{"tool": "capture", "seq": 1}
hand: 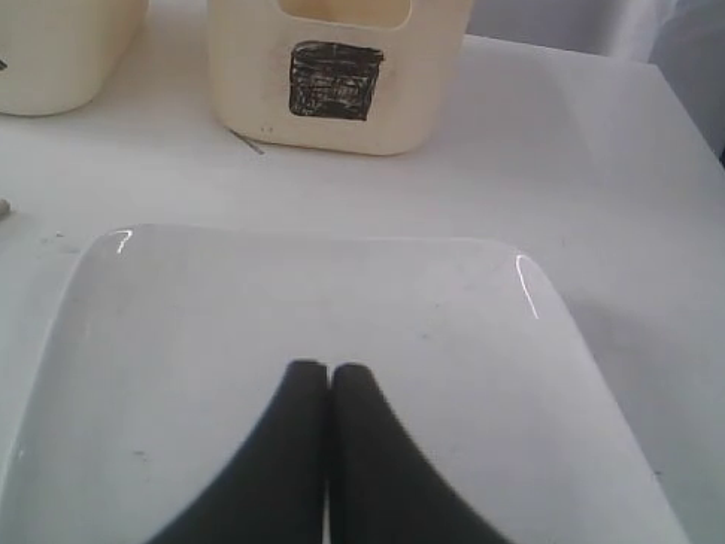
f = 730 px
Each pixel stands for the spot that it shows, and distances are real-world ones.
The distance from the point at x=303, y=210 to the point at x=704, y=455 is 0.248 metres.
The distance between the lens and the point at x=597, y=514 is 0.315 metres.
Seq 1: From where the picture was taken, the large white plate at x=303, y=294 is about 0.389 metres away.
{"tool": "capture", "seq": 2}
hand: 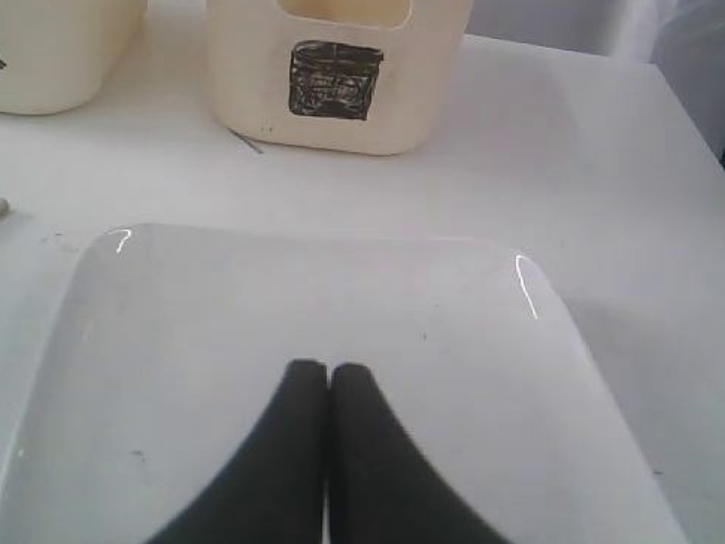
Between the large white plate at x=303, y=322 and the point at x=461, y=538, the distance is 0.307 metres.
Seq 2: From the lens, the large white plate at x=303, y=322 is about 0.375 metres away.
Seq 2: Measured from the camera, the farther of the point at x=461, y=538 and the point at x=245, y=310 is the point at x=245, y=310.
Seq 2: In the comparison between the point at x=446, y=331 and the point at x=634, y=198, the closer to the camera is the point at x=446, y=331.
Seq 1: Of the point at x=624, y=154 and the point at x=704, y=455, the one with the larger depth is the point at x=624, y=154.
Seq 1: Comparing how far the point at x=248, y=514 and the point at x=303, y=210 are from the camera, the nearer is the point at x=248, y=514.
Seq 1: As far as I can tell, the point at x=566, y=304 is 0.420 metres from the camera.
